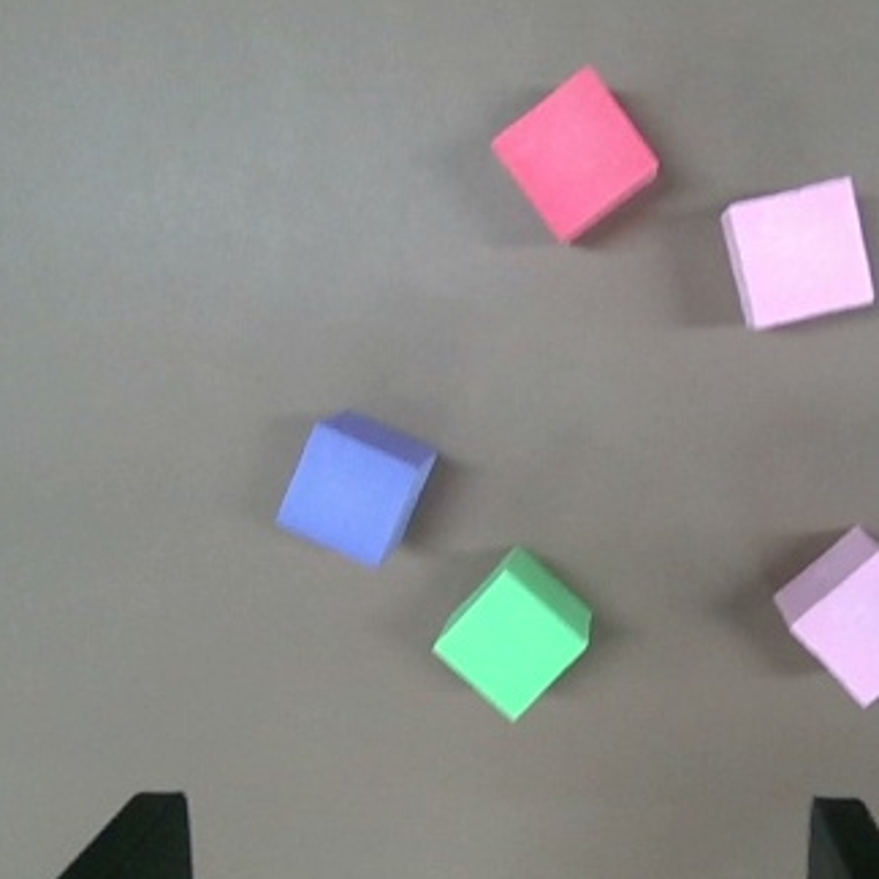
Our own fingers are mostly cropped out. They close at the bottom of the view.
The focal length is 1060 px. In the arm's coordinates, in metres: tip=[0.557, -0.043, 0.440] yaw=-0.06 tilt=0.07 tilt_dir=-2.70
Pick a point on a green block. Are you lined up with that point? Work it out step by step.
Green block: at (516, 633)
Where the gripper would land: (597, 474)
Gap right in the image ≈ -0.042 m
Gap up in the image ≈ -0.078 m
Image right, in the arm's axes = (cos(yaw), sin(yaw)) = (cos(-0.06), sin(-0.06)) = (0.998, -0.060)
Image up, in the arm's axes = (-sin(yaw), cos(yaw)) = (0.060, 0.998)
Move = gap right × image right + gap up × image up = -0.042 × (0.998, -0.060) + (-0.078) × (0.060, 0.998) = (-0.047, -0.075) m
New position = tip + move = (0.557, -0.043) + (-0.047, -0.075) = (0.510, -0.118) m
Distance to move = √((-0.047)² + (-0.075)²) = 0.089 m
Lined up (within 0.02 m)? 0.089 ≥ 0.02, so no
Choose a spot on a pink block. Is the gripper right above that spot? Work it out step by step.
Pink block: at (576, 153)
Where the gripper would land: (597, 474)
Gap right in the image ≈ -0.004 m
Gap up in the image ≈ 0.169 m
Image right, in the arm's axes = (cos(yaw), sin(yaw)) = (cos(-0.06), sin(-0.06)) = (0.998, -0.060)
Image up, in the arm's axes = (-sin(yaw), cos(yaw)) = (0.060, 0.998)
Move = gap right × image right + gap up × image up = -0.004 × (0.998, -0.060) + 0.169 × (0.060, 0.998) = (0.006, 0.169) m
New position = tip + move = (0.557, -0.043) + (0.006, 0.169) = (0.563, 0.126) m
Distance to move = √(0.006² + 0.169²) = 0.169 m
Lined up (within 0.02 m)? 0.169 ≥ 0.02, so no
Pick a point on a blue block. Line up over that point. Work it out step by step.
Blue block: at (359, 476)
Where the gripper would land: (597, 474)
Gap right in the image ≈ -0.123 m
Gap up in the image ≈ 0.009 m
Image right, in the arm's axes = (cos(yaw), sin(yaw)) = (cos(-0.06), sin(-0.06)) = (0.998, -0.060)
Image up, in the arm's axes = (-sin(yaw), cos(yaw)) = (0.060, 0.998)
Move = gap right × image right + gap up × image up = -0.123 × (0.998, -0.060) + 0.009 × (0.060, 0.998) = (-0.122, 0.016) m
New position = tip + move = (0.557, -0.043) + (-0.122, 0.016) = (0.435, -0.027) m
Distance to move = √((-0.122)² + 0.016²) = 0.123 m
Lined up before moving (within 0.02 m)? 0.123 ≥ 0.02, so no
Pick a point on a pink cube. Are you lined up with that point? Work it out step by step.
Pink cube: at (855, 611)
Where the gripper would land: (597, 474)
Gap right in the image ≈ 0.136 m
Gap up in the image ≈ -0.067 m
Image right, in the arm's axes = (cos(yaw), sin(yaw)) = (cos(-0.06), sin(-0.06)) = (0.998, -0.060)
Image up, in the arm's axes = (-sin(yaw), cos(yaw)) = (0.060, 0.998)
Move = gap right × image right + gap up × image up = 0.136 × (0.998, -0.060) + (-0.067) × (0.060, 0.998) = (0.132, -0.075) m
New position = tip + move = (0.557, -0.043) + (0.132, -0.075) = (0.689, -0.118) m
Distance to move = √(0.132² + (-0.075)²) = 0.152 m
Lined up (within 0.02 m)? 0.152 ≥ 0.02, so no
